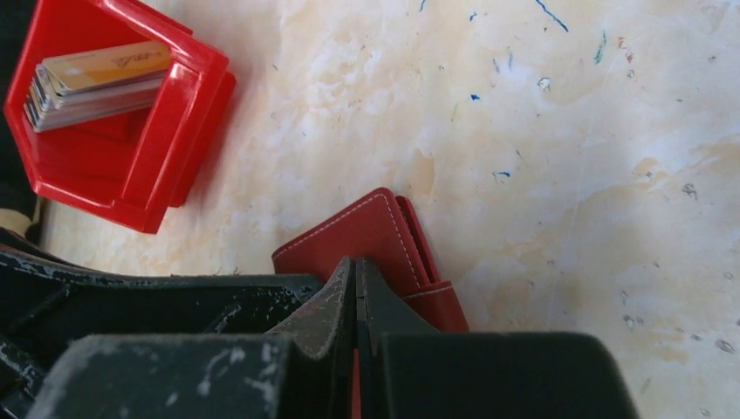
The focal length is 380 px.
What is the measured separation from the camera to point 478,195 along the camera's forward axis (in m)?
0.14

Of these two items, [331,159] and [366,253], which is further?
[331,159]

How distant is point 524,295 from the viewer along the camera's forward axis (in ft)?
0.43

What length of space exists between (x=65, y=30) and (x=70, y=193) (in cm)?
14.9

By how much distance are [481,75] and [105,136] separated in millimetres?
303

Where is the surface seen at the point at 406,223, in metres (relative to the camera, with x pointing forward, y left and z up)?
(0.152, -0.014, -0.005)

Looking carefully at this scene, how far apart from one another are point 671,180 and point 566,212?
0.097ft

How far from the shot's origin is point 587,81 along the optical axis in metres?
0.13

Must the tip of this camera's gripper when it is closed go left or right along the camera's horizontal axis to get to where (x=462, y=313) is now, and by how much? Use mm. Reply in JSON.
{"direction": "right", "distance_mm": 38}

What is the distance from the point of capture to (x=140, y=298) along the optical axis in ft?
0.39

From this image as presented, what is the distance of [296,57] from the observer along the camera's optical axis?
0.22 meters

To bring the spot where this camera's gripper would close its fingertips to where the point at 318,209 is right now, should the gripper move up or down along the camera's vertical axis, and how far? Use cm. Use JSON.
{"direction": "up", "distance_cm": 2.1}

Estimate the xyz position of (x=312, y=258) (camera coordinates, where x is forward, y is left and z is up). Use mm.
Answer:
(164, 25, -20)

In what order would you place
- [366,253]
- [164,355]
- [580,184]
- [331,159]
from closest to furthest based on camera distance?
1. [164,355]
2. [580,184]
3. [366,253]
4. [331,159]

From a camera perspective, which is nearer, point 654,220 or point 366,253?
point 654,220

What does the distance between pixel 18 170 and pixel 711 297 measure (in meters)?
0.57

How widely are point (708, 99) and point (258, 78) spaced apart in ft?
0.71

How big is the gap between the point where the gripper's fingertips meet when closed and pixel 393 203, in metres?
0.03

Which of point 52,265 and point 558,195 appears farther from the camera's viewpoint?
point 558,195

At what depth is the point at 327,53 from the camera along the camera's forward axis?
20.3 centimetres

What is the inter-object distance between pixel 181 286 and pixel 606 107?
0.497ft

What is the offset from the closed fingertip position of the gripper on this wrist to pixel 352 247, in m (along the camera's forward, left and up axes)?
(0.008, 0.003, 0.006)

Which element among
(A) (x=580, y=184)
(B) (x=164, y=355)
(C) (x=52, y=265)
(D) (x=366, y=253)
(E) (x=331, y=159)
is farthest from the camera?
(E) (x=331, y=159)

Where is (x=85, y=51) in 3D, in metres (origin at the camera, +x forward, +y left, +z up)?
(0.291, 0.222, 0.125)

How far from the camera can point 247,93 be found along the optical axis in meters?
0.24

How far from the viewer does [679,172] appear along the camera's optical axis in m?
0.11

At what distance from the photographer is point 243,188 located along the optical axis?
231 millimetres
